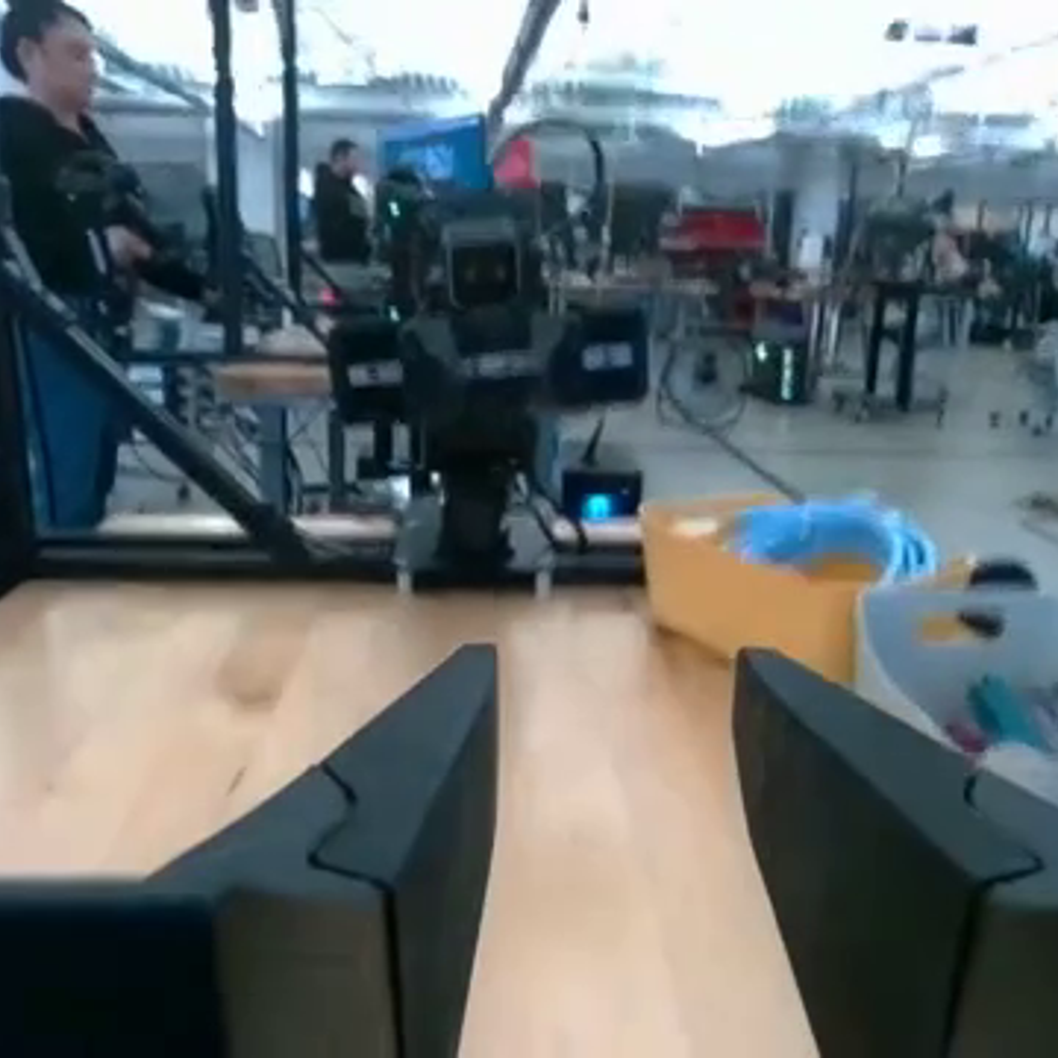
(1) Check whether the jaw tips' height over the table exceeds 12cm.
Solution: yes
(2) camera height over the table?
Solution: about 26.1cm
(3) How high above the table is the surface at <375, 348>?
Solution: about 19.5cm
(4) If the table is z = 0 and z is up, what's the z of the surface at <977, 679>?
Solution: about 3.1cm
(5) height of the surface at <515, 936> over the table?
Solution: about 0.0cm
